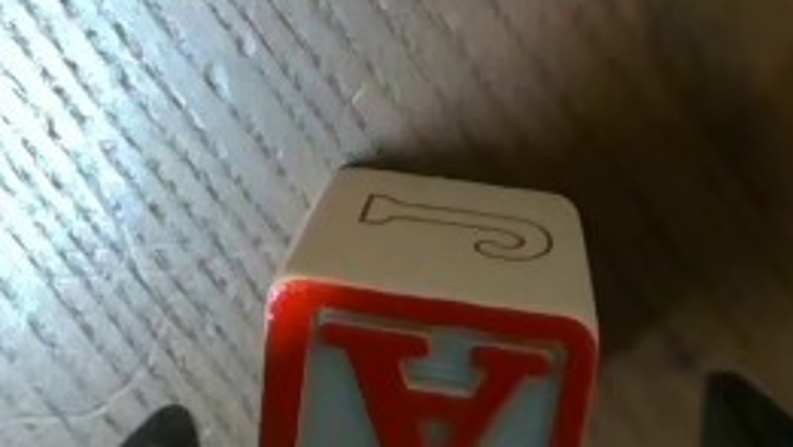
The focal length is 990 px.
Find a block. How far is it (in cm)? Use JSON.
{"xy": [435, 332], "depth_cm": 8.7}
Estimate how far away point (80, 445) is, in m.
0.128
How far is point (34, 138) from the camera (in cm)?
11.7
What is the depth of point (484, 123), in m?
0.111
